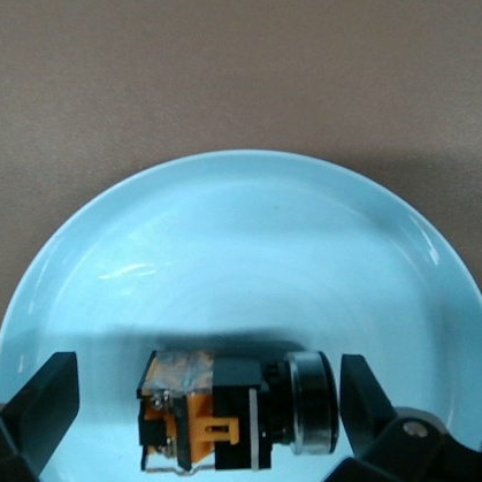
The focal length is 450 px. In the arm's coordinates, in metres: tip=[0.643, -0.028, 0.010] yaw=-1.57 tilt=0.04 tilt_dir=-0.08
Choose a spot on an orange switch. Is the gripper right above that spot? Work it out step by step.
Orange switch: at (234, 411)
Going straight down, the gripper lands at: (209, 379)
Error right in the image ~ 0.009 m
Error up in the image ~ -0.002 m
Image right, in the arm's axes = (cos(yaw), sin(yaw)) = (cos(-1.57), sin(-1.57)) = (0.001, -1.000)
Image up, in the arm's axes = (-sin(yaw), cos(yaw)) = (1.000, 0.001)
Move = error right * image right + error up * image up = 0.009 * (0.001, -1.000) + (-0.002) * (1.000, 0.001) = (-0.002, -0.009) m
Goal = tip + move = (0.643, -0.028) + (-0.002, -0.009) = (0.641, -0.037) m
Distance to move = sqrt((-0.002)**2 + (-0.009)**2) = 0.009 m
Lined up (within 0.02 m)? 0.009 < 0.02, so yes
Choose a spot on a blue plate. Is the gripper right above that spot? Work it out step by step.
Blue plate: at (245, 229)
Going straight down, the gripper lands at: (209, 379)
Error right in the image ~ 0.014 m
Error up in the image ~ 0.054 m
Image right, in the arm's axes = (cos(yaw), sin(yaw)) = (cos(-1.57), sin(-1.57)) = (0.001, -1.000)
Image up, in the arm's axes = (-sin(yaw), cos(yaw)) = (1.000, 0.001)
Move = error right * image right + error up * image up = 0.014 * (0.001, -1.000) + 0.054 * (1.000, 0.001) = (0.054, -0.014) m
Goal = tip + move = (0.643, -0.028) + (0.054, -0.014) = (0.697, -0.042) m
Distance to move = sqrt(0.054**2 + (-0.014)**2) = 0.056 m
Lined up (within 0.02 m)? 0.056 >= 0.02, so no
